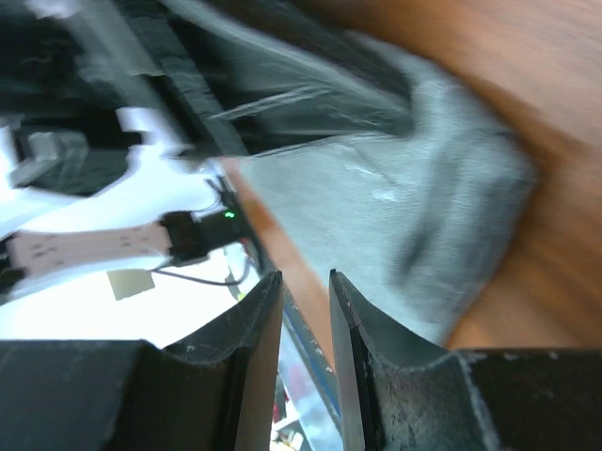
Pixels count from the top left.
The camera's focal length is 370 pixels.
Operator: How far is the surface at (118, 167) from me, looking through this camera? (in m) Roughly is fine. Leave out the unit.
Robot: 0.24
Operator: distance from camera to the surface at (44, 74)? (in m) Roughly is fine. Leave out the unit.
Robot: 0.17
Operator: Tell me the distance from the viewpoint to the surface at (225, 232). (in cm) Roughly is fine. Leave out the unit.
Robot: 62
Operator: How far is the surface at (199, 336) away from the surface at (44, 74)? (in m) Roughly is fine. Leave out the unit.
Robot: 0.16
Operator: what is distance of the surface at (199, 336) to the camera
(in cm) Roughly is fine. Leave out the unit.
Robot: 8
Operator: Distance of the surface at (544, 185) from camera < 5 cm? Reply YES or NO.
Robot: NO
